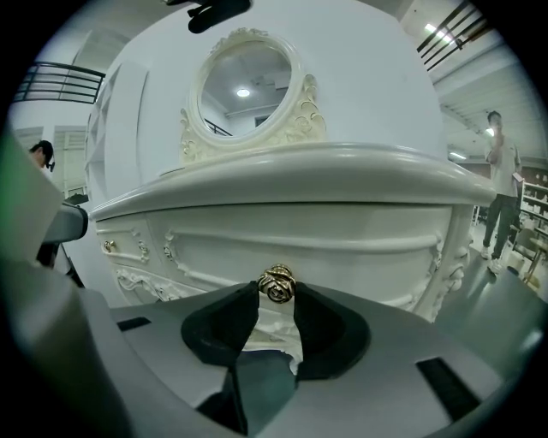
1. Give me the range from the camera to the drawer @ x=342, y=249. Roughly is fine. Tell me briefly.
Depth: 9 cm.
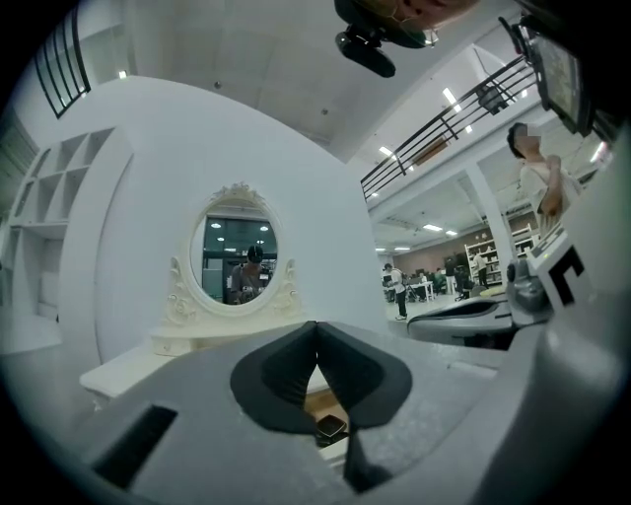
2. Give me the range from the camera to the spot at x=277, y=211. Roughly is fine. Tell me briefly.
Depth: 86 cm.
